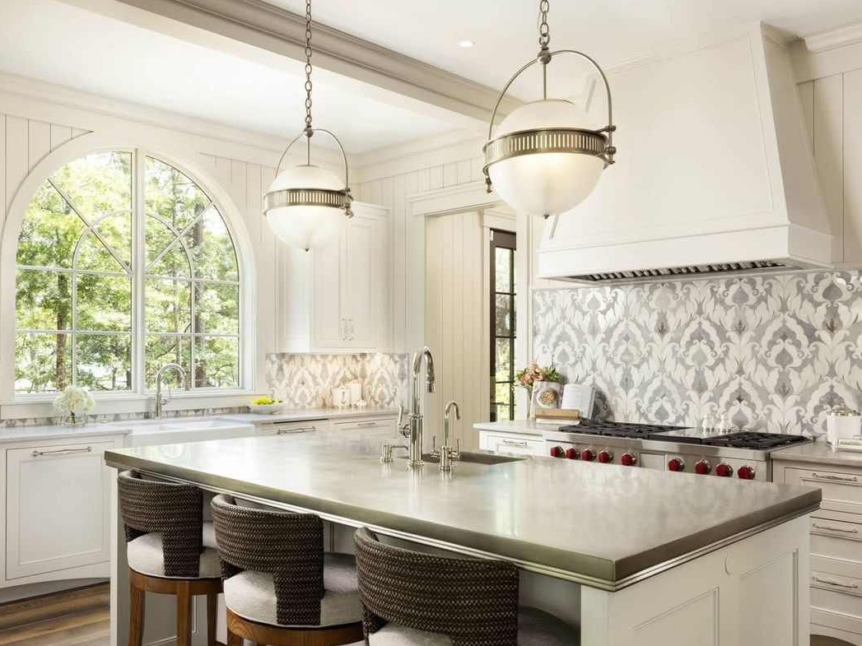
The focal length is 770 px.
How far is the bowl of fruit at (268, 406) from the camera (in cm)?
593.0
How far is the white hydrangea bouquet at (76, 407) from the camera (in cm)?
485.2
